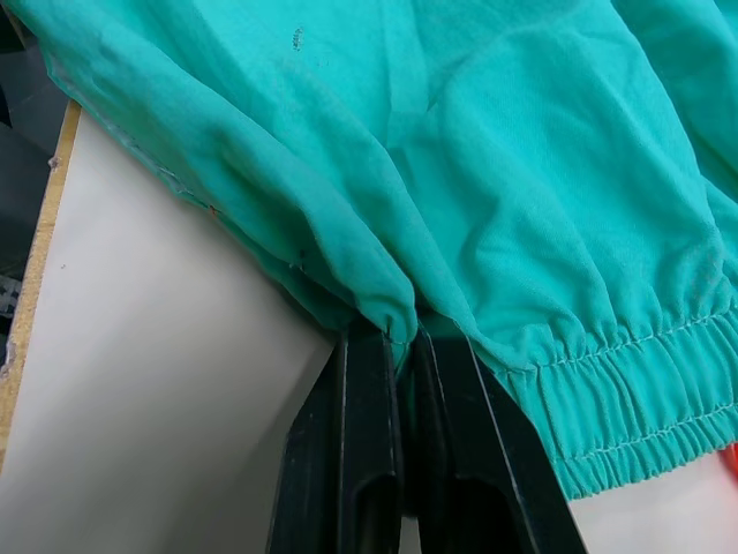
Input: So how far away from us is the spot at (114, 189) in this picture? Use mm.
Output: The camera is 104 millimetres from the spot at (114, 189).
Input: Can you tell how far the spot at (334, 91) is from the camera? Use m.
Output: Looks like 0.106 metres.
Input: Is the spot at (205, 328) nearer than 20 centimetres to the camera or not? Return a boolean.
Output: True
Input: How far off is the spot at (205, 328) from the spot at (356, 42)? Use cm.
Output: Close to 7.9 centimetres.
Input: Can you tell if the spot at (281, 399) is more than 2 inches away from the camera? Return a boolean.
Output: True
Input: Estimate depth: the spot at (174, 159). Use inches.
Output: Looks like 3.5 inches.
